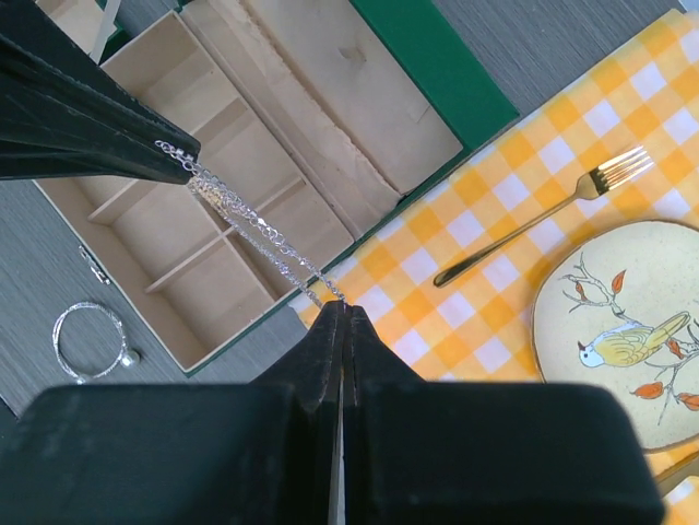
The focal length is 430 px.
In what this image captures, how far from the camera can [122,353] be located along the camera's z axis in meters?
0.378

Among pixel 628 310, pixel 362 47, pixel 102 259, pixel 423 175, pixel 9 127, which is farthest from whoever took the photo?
pixel 628 310

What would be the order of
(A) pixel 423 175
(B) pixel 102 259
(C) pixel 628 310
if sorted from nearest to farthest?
(A) pixel 423 175 < (B) pixel 102 259 < (C) pixel 628 310

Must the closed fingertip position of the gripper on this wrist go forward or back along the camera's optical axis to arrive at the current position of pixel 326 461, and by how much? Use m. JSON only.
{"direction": "back", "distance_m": 0.091}

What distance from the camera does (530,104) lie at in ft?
1.252

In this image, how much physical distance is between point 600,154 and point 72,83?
0.399m

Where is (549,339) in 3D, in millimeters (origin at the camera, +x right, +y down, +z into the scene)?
(173, 68, 371)

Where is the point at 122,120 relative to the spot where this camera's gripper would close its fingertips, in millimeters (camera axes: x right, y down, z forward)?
(-71, -64, -12)

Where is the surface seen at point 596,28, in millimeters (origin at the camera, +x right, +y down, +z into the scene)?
(221, -209, 380)

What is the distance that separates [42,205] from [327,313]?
374 mm

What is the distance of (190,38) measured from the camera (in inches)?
13.88

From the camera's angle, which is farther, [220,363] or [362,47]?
[220,363]

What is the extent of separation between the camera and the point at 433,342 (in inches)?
14.94

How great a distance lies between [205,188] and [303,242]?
0.690ft

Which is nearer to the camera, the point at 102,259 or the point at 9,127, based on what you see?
the point at 9,127

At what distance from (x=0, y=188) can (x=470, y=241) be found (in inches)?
16.59

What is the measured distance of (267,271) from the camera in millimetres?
374

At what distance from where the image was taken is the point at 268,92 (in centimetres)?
32.0

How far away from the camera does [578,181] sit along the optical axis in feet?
1.245

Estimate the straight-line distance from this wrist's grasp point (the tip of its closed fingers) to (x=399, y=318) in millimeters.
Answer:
236

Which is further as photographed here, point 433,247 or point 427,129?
point 433,247

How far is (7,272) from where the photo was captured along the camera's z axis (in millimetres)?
380

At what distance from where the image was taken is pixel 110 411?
0.033 meters

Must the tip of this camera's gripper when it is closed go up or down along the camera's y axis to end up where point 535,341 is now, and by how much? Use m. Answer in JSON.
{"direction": "down", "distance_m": 0.050}

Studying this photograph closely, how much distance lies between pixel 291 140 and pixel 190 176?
16.9 centimetres

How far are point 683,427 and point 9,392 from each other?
23.44 inches

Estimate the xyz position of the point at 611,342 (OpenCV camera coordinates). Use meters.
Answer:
(0.229, 0.071, 0.373)
